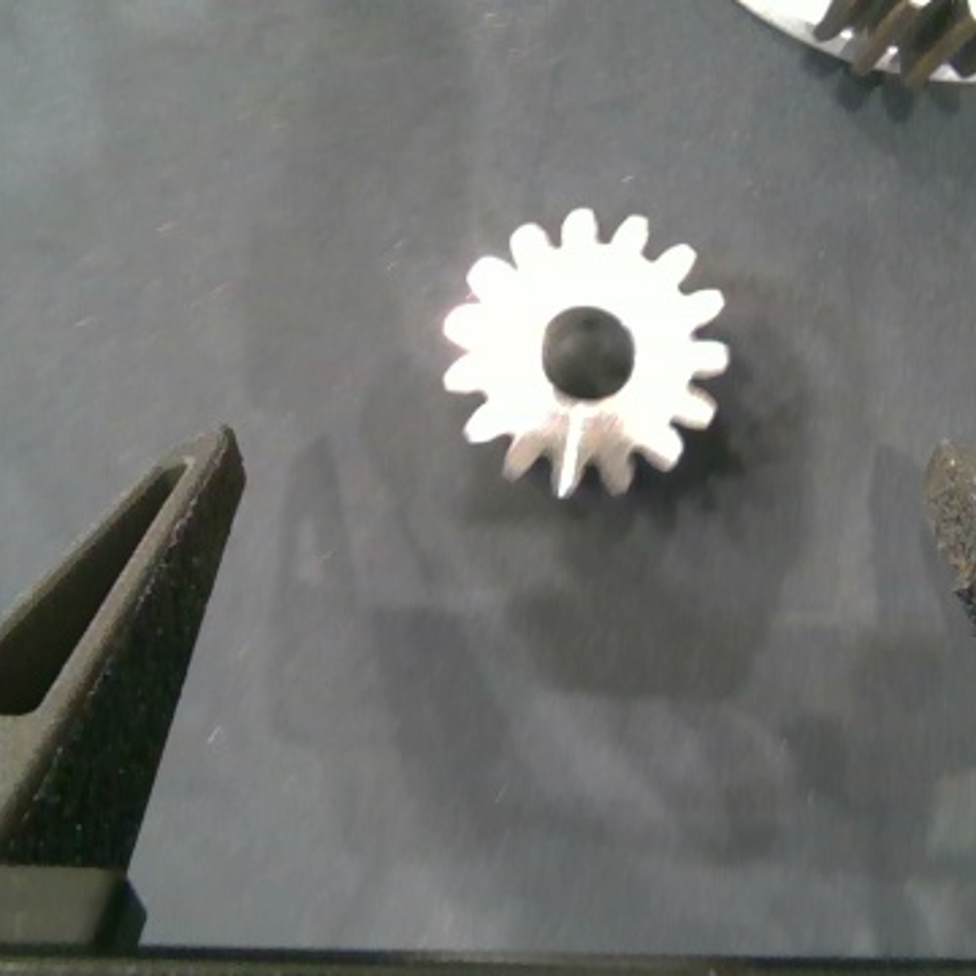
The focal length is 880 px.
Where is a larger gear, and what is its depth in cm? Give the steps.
Pixel: (584, 286)
Edge pixels: (464, 352), (727, 352)
Apparent size = 727 - 464 = 263 px
Physical size ~ 4.0 cm
Depth = focal length * physical size / apparent size = 880 * 4.0 / 263 = 13.4 cm
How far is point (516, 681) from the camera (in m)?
0.17
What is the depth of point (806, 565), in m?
0.16
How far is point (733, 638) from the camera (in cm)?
16.3
